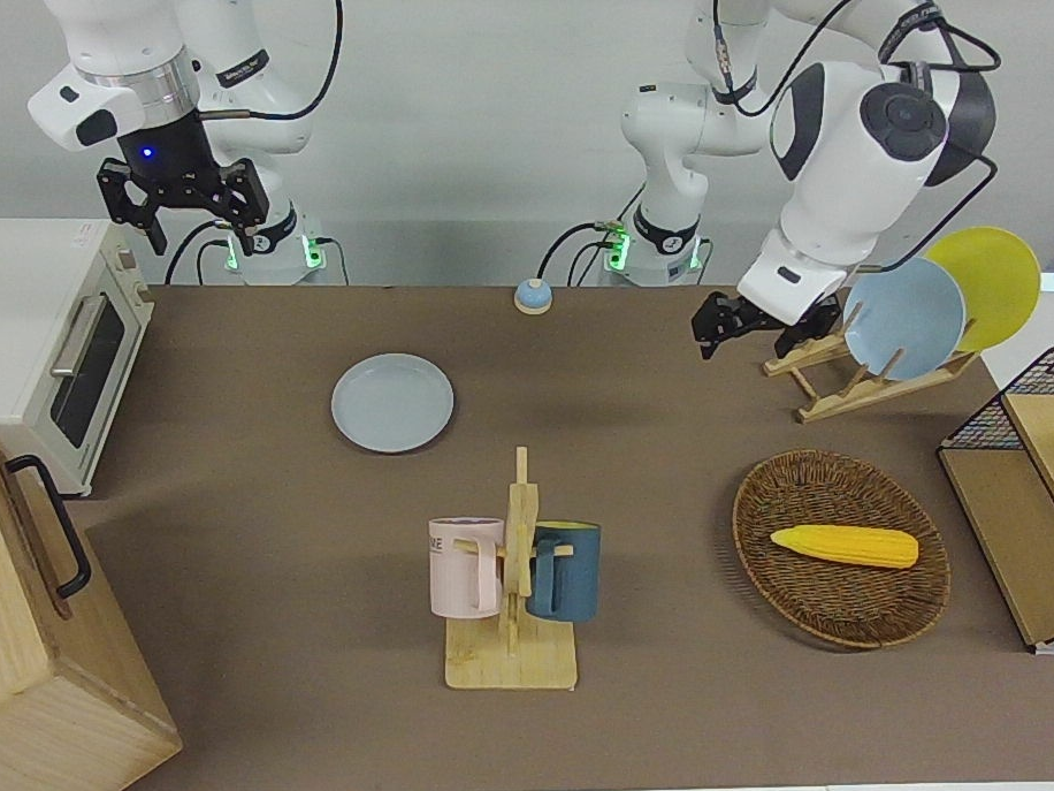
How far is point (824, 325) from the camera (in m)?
0.79
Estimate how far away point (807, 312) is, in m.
0.73
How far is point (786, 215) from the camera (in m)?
0.66
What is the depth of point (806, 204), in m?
0.63
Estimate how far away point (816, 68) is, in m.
0.64
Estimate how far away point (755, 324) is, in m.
0.77
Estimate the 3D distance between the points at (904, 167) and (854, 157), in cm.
3.8
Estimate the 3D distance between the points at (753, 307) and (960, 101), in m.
0.25
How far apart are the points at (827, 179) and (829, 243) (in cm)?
6.4
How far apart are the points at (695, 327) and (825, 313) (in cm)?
13.7
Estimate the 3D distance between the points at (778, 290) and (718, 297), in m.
0.11
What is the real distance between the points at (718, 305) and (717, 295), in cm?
1.3
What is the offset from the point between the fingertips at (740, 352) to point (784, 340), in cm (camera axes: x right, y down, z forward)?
4.6, -1.4, -1.7
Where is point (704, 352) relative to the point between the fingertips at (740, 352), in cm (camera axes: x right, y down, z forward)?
-4.9, 0.1, -1.7
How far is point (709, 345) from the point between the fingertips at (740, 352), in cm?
5.7
